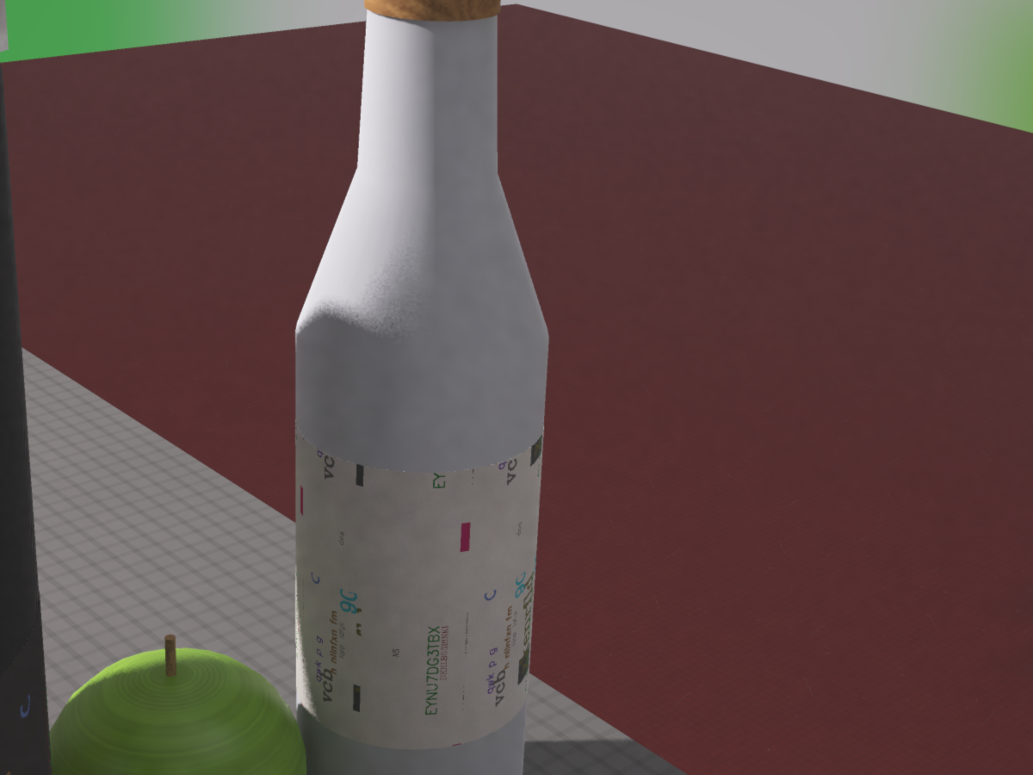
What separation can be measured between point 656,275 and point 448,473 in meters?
3.24

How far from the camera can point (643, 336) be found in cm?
326.3

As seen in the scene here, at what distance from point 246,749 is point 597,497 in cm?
222.9

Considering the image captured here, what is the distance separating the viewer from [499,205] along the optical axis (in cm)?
38.4

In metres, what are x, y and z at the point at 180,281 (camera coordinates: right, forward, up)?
(-0.678, 3.422, 0.215)

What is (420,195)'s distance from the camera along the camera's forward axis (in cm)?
37.3

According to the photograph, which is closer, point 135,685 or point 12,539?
point 12,539

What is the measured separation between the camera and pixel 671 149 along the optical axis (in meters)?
4.57

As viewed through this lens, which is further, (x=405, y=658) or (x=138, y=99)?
(x=138, y=99)

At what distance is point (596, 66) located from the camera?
5487mm

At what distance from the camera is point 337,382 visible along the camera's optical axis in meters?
0.38

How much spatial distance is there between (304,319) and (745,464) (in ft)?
7.87

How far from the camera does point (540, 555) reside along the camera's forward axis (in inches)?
95.75

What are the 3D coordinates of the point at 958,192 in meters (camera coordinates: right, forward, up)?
(1.125, 4.314, 0.496)

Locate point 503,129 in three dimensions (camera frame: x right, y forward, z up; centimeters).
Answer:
(-3.7, 467.7, 71.1)

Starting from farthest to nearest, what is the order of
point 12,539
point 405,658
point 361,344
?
point 405,658
point 361,344
point 12,539

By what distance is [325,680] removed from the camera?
0.41 meters

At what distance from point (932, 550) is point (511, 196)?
1.84 meters

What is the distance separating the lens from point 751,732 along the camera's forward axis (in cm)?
204.9

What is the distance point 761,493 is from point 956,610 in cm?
40.8

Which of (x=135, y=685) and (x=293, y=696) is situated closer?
(x=135, y=685)

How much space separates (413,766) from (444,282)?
4.86 inches

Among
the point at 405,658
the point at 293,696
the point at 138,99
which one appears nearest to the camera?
the point at 405,658
